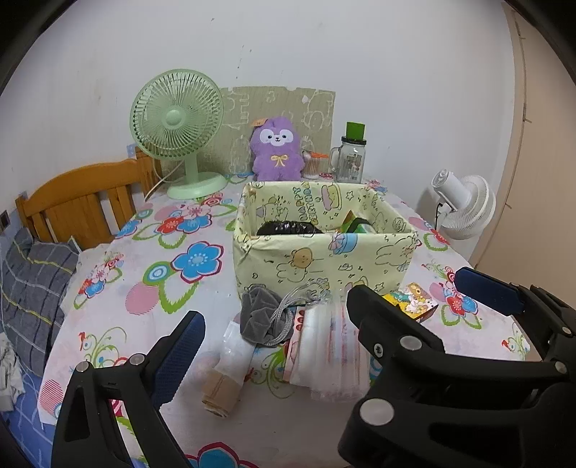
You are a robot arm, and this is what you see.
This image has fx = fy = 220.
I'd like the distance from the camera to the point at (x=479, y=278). roughly 108 mm
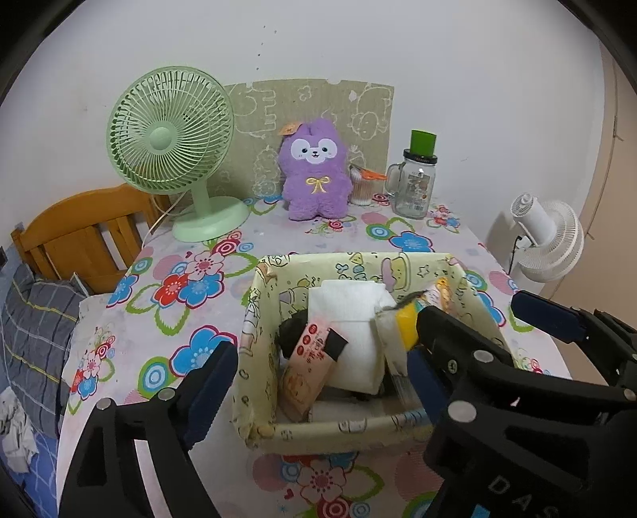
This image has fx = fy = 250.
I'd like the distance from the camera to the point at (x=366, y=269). roughly 230 mm
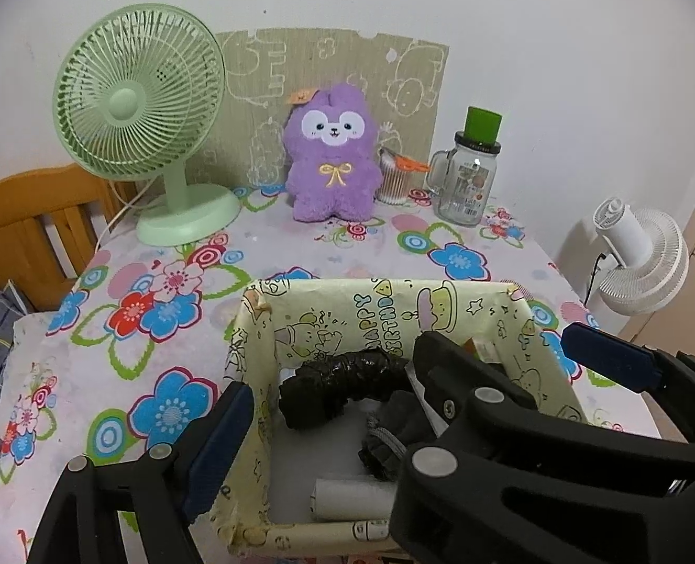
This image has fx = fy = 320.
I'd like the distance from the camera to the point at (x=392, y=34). roughly 406 mm
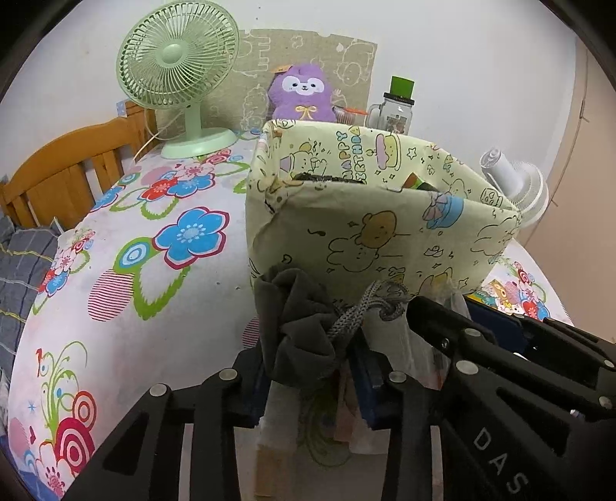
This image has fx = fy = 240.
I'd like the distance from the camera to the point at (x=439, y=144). roughly 609 mm
